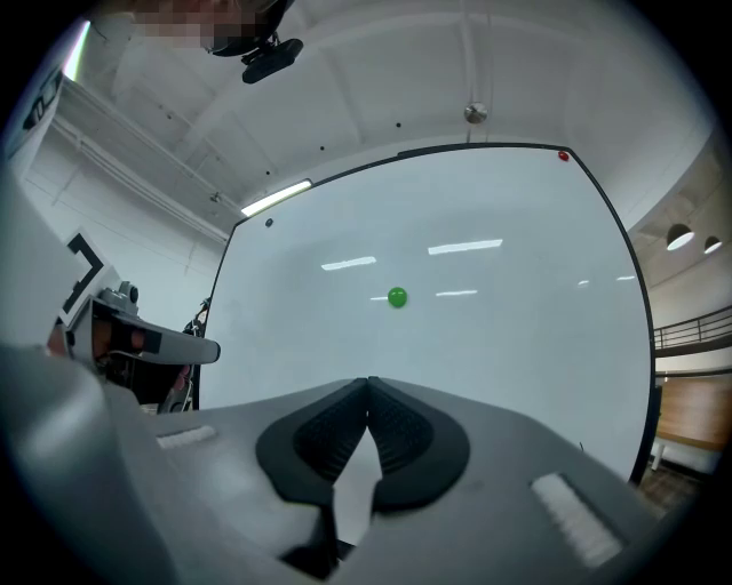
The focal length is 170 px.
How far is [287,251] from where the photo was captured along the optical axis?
0.40 m

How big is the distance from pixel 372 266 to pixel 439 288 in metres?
0.12

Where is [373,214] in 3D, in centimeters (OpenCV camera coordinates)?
(1.6, -15.8, 33.6)

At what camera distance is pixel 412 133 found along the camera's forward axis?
5.286 feet

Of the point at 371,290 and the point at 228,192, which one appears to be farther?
the point at 228,192

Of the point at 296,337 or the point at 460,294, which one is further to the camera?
the point at 296,337

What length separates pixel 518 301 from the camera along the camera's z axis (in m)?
0.20

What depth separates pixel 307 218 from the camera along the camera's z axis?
1.366ft

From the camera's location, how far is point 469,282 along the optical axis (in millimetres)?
231

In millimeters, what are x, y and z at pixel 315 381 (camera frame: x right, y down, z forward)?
(-87, 155, 273)

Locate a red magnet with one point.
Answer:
(561, 155)

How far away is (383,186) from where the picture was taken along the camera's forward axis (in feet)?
1.16

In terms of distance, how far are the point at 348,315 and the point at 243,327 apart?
12.28 inches

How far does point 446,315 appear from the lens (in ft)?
0.76

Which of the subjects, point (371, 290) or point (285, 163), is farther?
point (285, 163)

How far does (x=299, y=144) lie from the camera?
186.2cm

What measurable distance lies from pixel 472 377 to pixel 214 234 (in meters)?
3.45

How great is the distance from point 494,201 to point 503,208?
0.02m
